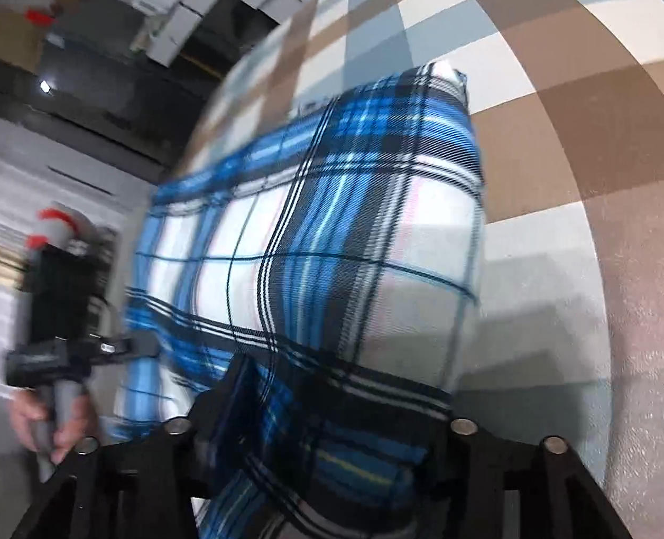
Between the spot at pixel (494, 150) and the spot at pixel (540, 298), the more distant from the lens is the spot at pixel (494, 150).
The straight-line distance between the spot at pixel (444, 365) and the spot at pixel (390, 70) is 19.2 cm.
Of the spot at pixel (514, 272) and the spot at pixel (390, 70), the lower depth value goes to the spot at pixel (514, 272).
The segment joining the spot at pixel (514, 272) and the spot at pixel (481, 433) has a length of 5.5 cm.
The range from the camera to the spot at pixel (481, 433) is 7.3 cm.
